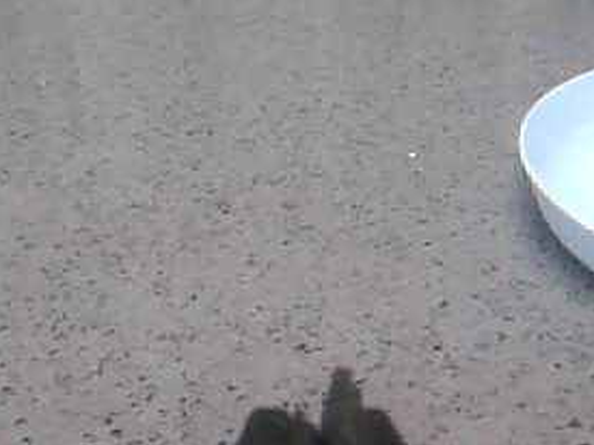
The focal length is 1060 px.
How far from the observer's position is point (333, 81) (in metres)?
0.424

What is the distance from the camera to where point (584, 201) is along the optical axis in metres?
0.317

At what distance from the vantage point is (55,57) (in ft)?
1.510

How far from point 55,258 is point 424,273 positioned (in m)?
0.104

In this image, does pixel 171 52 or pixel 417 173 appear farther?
pixel 171 52

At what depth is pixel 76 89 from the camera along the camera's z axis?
0.423m

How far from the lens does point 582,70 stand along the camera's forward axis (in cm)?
42.7

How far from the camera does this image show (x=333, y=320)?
0.266 meters

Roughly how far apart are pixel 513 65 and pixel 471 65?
0.017 metres

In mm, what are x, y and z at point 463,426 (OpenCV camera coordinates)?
(36, 44, 227)

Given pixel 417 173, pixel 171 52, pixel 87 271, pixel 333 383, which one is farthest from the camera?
pixel 171 52

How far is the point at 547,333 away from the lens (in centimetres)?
25.8

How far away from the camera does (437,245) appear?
0.300 m

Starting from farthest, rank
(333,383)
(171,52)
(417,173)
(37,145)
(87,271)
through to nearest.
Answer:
(171,52)
(37,145)
(417,173)
(87,271)
(333,383)

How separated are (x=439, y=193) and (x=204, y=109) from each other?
0.113 metres

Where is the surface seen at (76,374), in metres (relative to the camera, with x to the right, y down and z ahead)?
(-0.052, 0.036, 0.249)

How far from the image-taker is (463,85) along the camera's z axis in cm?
41.5

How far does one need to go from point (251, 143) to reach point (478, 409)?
163mm

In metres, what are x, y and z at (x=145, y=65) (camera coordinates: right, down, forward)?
(-0.063, -0.066, 0.448)

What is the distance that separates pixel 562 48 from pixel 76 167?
21.7cm

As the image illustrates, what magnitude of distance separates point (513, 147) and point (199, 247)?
122mm

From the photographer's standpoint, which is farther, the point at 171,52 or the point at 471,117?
the point at 171,52

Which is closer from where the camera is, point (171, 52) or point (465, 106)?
point (465, 106)
